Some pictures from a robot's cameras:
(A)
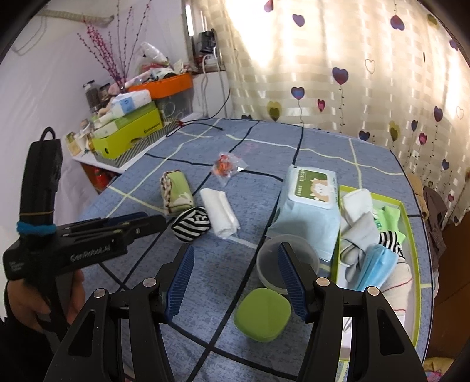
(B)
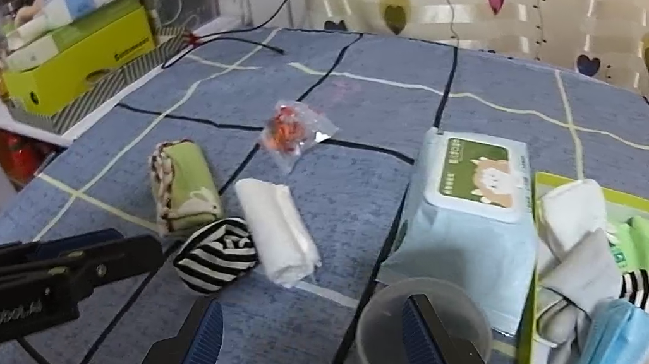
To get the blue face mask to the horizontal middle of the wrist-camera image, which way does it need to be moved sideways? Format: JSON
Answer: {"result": "left"}
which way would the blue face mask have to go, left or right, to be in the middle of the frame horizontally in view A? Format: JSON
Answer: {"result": "left"}
